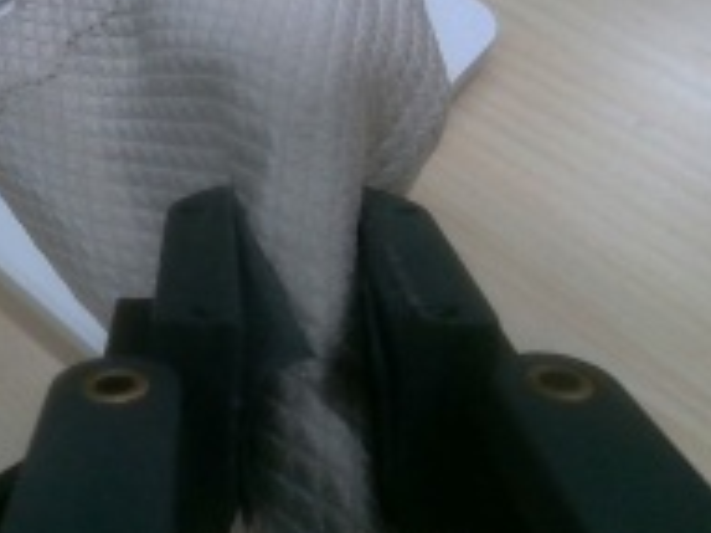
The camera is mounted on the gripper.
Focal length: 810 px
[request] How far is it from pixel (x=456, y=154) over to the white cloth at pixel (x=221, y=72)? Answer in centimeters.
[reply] About 16.9 cm.
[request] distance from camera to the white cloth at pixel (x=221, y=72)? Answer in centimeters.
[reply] About 8.8 cm.
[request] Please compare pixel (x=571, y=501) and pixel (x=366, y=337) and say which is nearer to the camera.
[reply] Pixel (x=571, y=501).
